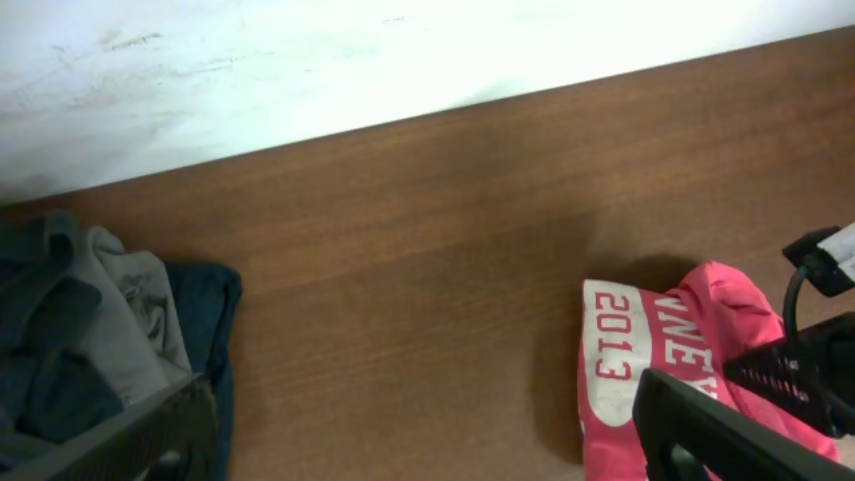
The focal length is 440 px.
I need to know whether the grey garment at (131, 342) is less than 20 inches from the hand's fingertips. Yes
For alignment with the black garment at (206, 282), would you move the gripper left or right? Use a full sentence. To center on the black garment at (206, 282), the arm must translate left.
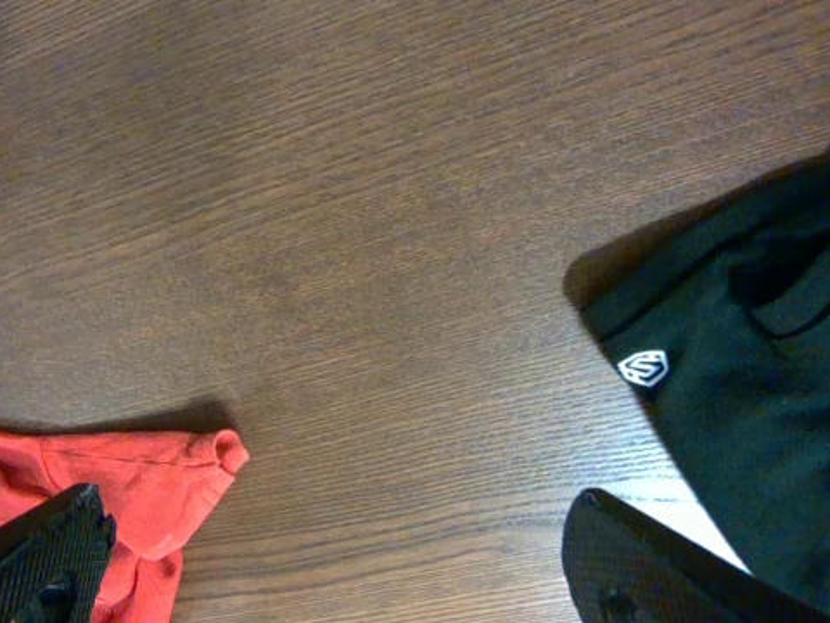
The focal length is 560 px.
I need to know whether the black garment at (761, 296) is less than 20 inches from the hand's fingertips. Yes
